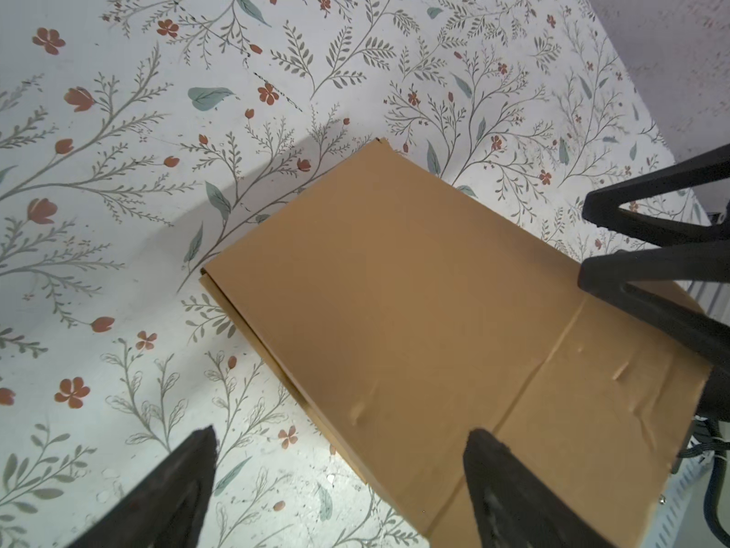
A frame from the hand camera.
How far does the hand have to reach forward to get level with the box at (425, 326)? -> Approx. 6.5 cm.
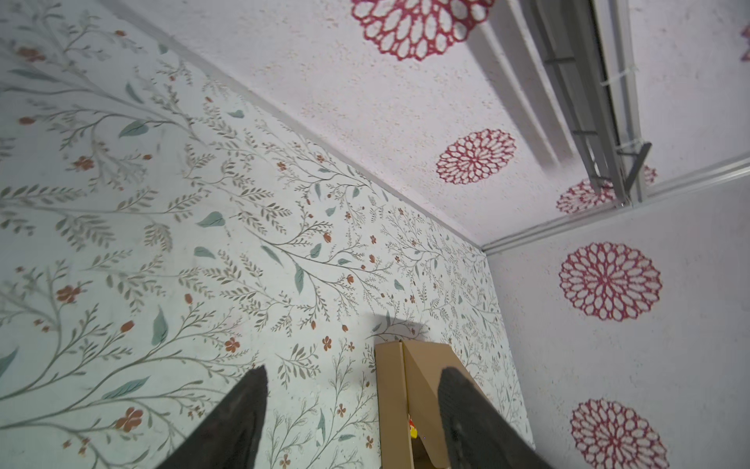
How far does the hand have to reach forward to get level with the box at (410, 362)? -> Approx. 18.7 cm.
